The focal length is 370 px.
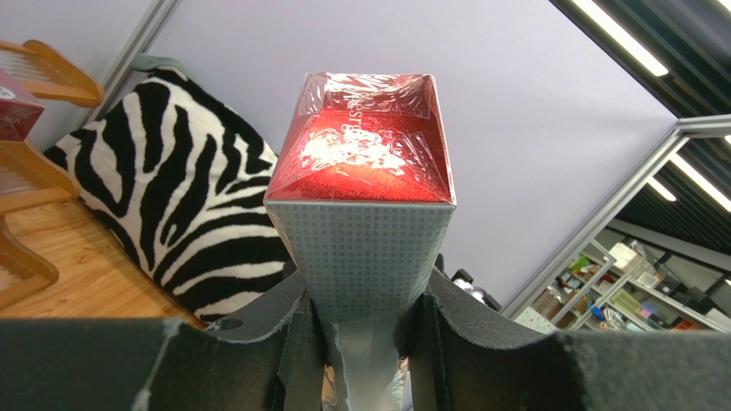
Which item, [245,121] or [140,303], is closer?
[140,303]

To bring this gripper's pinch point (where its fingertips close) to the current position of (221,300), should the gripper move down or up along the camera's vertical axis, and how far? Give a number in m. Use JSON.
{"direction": "down", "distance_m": 0.147}

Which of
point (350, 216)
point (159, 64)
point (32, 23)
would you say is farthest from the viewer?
point (159, 64)

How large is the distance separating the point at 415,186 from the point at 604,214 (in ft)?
2.911

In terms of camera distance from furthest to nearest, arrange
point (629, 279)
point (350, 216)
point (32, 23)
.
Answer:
point (629, 279), point (32, 23), point (350, 216)

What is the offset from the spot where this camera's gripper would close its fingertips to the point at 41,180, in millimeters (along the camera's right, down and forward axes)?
(-448, -58, 351)

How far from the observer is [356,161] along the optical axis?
0.078 meters

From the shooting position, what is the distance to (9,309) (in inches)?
19.38

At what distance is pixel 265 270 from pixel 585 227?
2.249 ft

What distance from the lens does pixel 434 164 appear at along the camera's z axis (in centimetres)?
7.8

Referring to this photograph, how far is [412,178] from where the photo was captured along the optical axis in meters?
0.074

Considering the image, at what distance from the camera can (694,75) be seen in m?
2.247

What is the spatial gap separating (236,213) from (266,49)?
0.358m

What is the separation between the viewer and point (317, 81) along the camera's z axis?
10.1 centimetres

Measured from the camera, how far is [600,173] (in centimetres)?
80.4

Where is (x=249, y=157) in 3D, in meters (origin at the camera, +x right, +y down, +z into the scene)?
(-0.244, -0.103, 0.746)

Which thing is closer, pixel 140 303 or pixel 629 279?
pixel 140 303

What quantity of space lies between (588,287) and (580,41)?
4371mm

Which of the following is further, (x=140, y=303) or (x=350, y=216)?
(x=140, y=303)

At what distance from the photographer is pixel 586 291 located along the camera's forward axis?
4415mm

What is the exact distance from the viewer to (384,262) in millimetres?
83

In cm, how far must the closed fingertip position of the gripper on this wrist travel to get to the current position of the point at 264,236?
57.9

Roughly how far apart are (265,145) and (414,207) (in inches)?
30.45

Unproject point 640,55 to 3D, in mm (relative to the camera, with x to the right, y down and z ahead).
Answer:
(1833, -1044, 2490)

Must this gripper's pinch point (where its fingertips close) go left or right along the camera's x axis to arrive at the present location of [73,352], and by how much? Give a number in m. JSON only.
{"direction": "left", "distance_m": 0.025}

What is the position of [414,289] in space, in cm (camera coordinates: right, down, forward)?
(1.1, 2.0, 9.1)

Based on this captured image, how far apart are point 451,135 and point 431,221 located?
76.5cm
